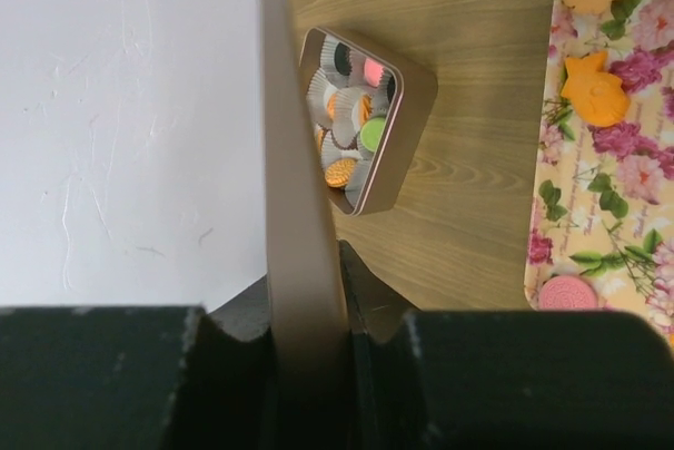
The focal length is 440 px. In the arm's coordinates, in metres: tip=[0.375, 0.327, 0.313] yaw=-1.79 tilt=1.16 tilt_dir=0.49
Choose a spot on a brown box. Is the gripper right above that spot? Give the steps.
Brown box: at (415, 82)
Where the gripper would land: (652, 181)
Gap right in the image ≈ -0.198 m
Gap up in the image ≈ 0.086 m
Image right, in the arm's axes = (cos(yaw), sin(yaw)) = (cos(-1.79), sin(-1.79)) = (-0.217, -0.976)
Image up, in the arm's axes = (-sin(yaw), cos(yaw)) = (0.976, -0.217)
Move = gap right × image right + gap up × image up = -0.198 × (-0.217, -0.976) + 0.086 × (0.976, -0.217) = (0.127, 0.175) m
New position = tip + move = (0.375, 0.327) + (0.127, 0.175) = (0.502, 0.502) m
Length of the move = √(0.127² + 0.175²) = 0.216 m
Lined up (within 0.02 m)? 0.216 ≥ 0.02, so no
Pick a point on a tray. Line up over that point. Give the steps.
Tray: at (603, 188)
Where the gripper would land: (652, 181)
Gap right in the image ≈ -0.032 m
Gap up in the image ≈ -0.008 m
Image right, in the arm's axes = (cos(yaw), sin(yaw)) = (cos(-1.79), sin(-1.79)) = (-0.217, -0.976)
Image up, in the arm's axes = (-sin(yaw), cos(yaw)) = (0.976, -0.217)
Move = gap right × image right + gap up × image up = -0.032 × (-0.217, -0.976) + (-0.008) × (0.976, -0.217) = (-0.001, 0.033) m
New position = tip + move = (0.375, 0.327) + (-0.001, 0.033) = (0.374, 0.360) m
Length of the move = √((-0.001)² + 0.033²) = 0.033 m
Already lined up (within 0.02 m)? 0.033 ≥ 0.02, so no
